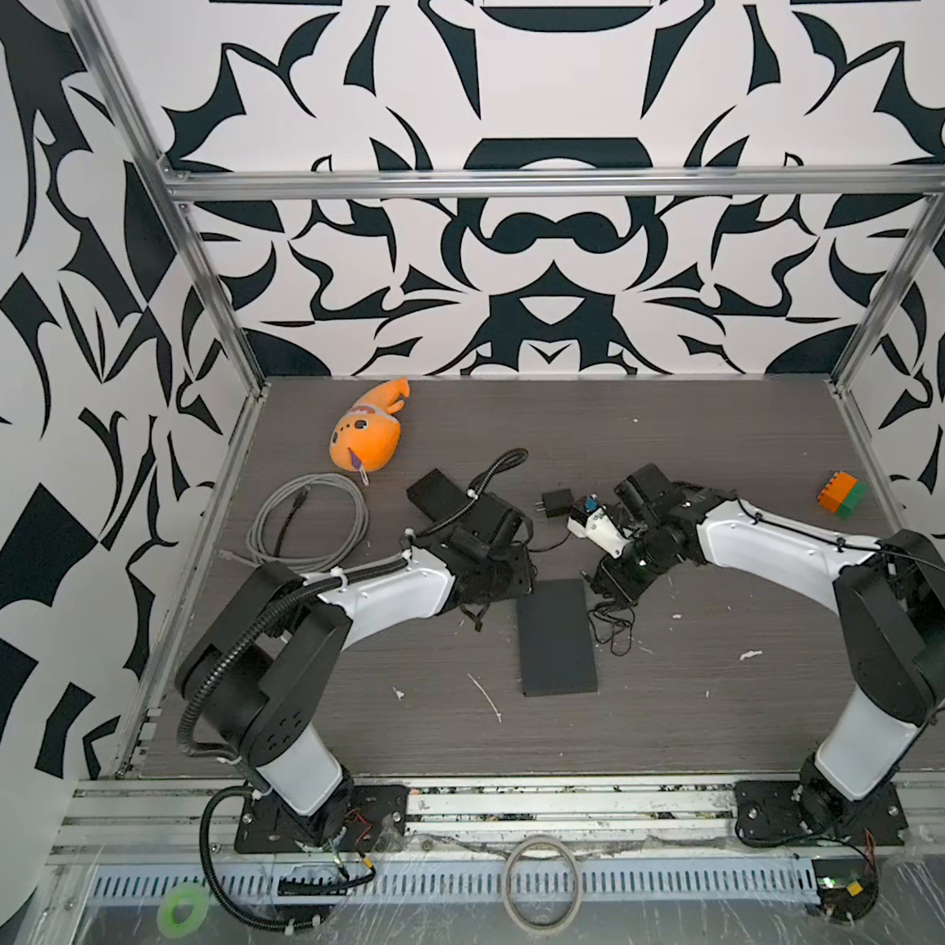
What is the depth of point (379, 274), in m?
1.109
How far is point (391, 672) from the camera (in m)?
0.878
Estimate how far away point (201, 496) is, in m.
1.111
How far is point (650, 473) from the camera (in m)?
0.768
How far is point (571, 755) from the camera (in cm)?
80.7
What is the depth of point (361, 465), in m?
1.019
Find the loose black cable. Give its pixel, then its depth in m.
(303, 491), 1.052 m
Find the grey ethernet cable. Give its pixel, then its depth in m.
(311, 522), 1.027 m
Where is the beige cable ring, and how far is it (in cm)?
(531, 843), 72.1 cm
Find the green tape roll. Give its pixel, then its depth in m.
(190, 901), 0.696 m
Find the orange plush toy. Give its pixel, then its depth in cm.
(365, 441), 103.5 cm
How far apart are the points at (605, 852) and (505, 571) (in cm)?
34.7
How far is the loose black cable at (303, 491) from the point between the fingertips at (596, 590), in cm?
51.8
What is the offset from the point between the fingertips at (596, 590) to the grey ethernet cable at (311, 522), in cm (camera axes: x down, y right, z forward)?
-8.4, -45.8, 11.4
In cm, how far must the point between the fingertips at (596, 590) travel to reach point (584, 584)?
2.0
